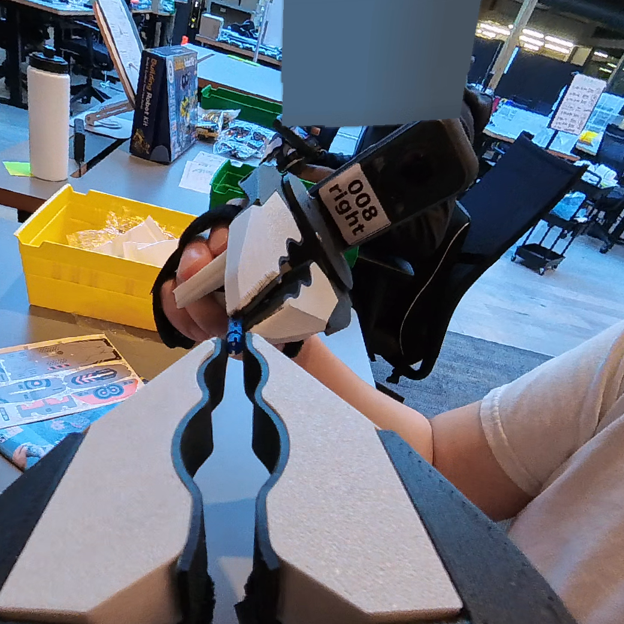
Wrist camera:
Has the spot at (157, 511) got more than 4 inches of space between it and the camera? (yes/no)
no
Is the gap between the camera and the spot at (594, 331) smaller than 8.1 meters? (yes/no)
yes
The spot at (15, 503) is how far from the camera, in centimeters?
6.9 centimeters
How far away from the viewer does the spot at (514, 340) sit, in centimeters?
288.4 centimeters
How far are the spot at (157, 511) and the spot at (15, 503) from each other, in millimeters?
24 millimeters
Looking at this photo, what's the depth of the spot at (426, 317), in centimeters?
142.6 centimeters
